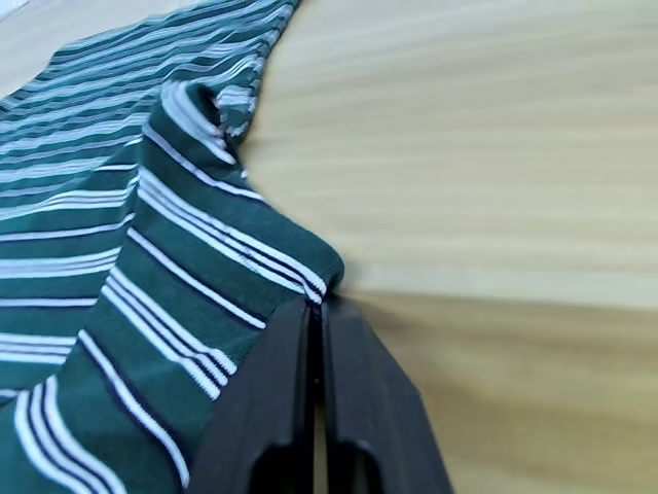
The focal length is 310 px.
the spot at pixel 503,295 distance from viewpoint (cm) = 9.5
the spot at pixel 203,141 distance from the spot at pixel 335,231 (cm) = 7.8
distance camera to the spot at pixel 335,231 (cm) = 12.1
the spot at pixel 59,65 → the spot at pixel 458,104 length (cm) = 34.6
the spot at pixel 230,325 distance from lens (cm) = 10.6
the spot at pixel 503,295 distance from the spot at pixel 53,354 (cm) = 16.5
